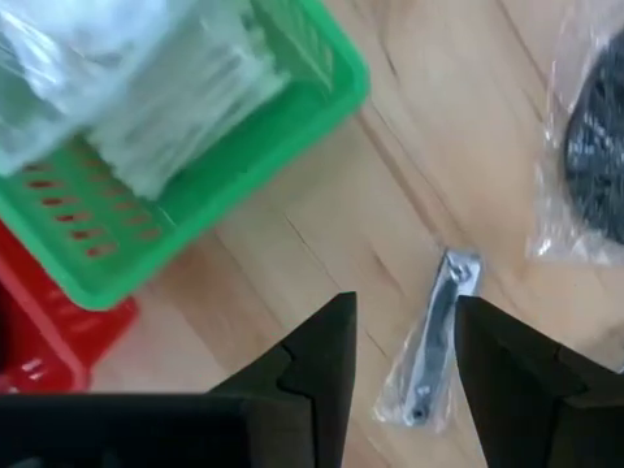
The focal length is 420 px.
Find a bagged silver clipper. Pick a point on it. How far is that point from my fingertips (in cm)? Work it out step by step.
Where the fingertips would meet: pixel (405, 307), depth ≈ 10.9 cm
Bagged silver clipper: pixel (433, 333), depth ≈ 18.0 cm
Ahead = object depth − fingertip depth = 18.0 − 10.9 = 7.1 cm
Right of the fingertips ≈ 1.9 cm
Down from the fingertips ≈ 2.3 cm
Total distance = √(ahead² + right² + down²) = √(7.1² + 1.9² + 2.3²) = 7.7 cm
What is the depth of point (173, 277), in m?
0.185
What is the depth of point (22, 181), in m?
0.134
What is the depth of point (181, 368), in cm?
19.1
